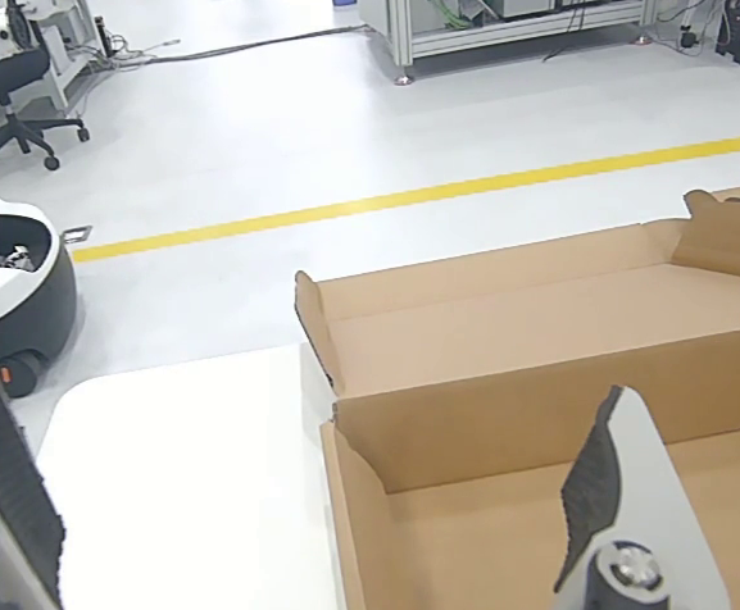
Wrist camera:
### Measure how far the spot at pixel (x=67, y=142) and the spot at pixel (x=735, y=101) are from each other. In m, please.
2.85 m

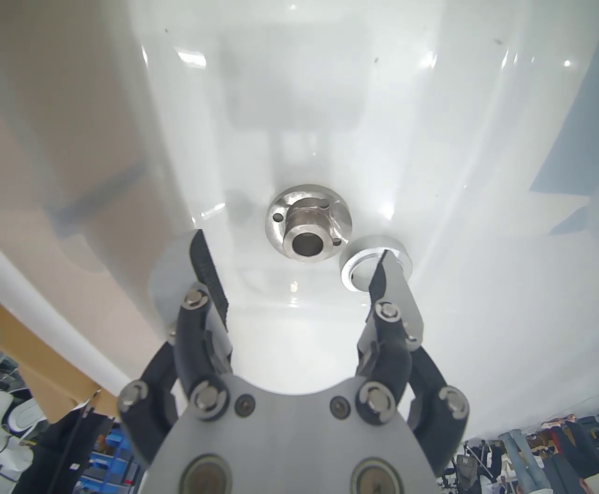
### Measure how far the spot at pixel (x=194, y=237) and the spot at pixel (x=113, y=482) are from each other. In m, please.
5.02 m

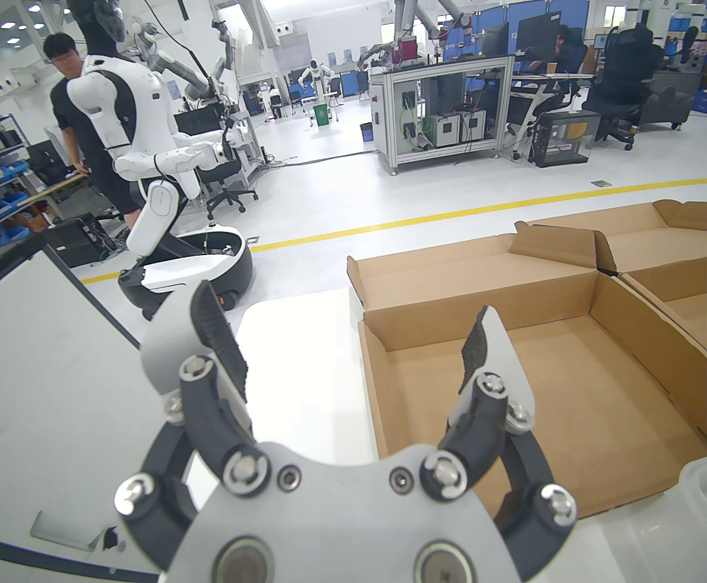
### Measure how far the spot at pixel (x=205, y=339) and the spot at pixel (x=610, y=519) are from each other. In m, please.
0.34 m

